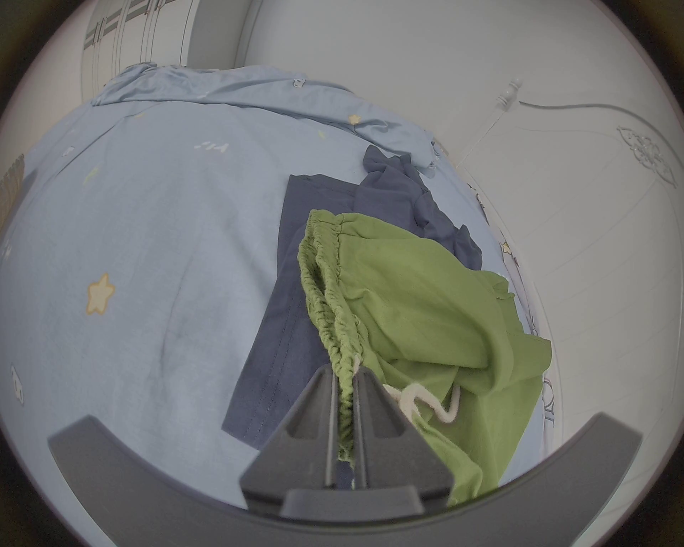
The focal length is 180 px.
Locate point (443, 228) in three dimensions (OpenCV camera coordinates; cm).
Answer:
(15.7, -7.0, 26.0)

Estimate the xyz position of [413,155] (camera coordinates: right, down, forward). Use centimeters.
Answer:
(18.5, -30.3, 40.7)

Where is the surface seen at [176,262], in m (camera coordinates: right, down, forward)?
(-0.137, -0.009, 0.120)

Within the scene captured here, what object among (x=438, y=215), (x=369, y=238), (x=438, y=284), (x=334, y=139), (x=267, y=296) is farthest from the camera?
(x=334, y=139)

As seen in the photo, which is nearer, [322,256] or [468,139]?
[322,256]

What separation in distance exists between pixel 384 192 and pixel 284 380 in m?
0.247

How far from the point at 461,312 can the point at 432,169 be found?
48.4 cm

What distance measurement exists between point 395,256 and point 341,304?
5.6 cm

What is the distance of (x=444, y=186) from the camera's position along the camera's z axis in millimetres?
449

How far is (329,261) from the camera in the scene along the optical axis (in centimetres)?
13.6

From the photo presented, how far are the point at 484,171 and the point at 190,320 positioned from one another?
0.913 metres

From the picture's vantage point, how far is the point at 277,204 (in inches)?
7.51

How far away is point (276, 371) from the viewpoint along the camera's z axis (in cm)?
11.0

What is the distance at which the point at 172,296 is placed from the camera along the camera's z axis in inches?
4.27

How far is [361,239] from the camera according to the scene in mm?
162

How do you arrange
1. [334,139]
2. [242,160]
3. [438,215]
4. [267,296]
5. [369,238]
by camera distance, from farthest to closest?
[334,139] > [438,215] > [242,160] > [369,238] > [267,296]

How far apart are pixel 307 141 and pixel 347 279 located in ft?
0.997

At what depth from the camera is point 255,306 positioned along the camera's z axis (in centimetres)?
13.2

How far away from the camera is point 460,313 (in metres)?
0.110

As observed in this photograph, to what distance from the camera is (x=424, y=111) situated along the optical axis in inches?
36.40

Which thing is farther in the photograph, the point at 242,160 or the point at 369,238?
the point at 242,160

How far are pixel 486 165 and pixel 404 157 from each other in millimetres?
463

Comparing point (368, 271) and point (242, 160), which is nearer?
point (368, 271)
